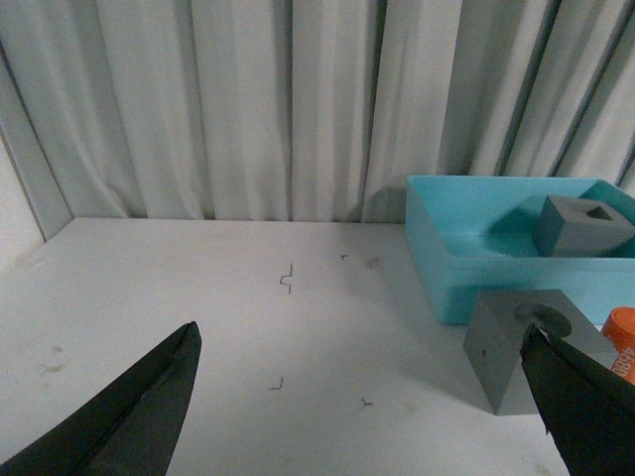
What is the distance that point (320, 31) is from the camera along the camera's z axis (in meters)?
0.51

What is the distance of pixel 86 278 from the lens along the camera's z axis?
1.813ft

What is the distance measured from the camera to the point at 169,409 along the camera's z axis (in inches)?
3.26

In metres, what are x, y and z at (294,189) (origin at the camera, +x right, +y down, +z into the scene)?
(-0.038, -0.089, 0.655)

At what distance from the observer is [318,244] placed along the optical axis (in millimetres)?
630

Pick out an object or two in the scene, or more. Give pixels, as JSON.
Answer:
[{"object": "cube", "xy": [505, 363]}]

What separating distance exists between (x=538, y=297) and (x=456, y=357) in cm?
10.6

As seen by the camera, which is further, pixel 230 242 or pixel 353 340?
pixel 230 242

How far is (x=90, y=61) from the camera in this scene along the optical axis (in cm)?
54.8

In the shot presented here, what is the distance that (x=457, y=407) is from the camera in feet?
1.25

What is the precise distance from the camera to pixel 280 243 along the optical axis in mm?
632

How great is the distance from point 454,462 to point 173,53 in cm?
58.2

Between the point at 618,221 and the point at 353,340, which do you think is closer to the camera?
the point at 353,340

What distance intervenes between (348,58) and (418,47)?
3.64 inches

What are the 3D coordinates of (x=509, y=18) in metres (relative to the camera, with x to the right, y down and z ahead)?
(0.256, -0.301, 0.522)

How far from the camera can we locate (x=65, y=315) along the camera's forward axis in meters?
0.49

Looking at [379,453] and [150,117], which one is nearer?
[379,453]

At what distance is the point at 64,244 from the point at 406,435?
576 mm
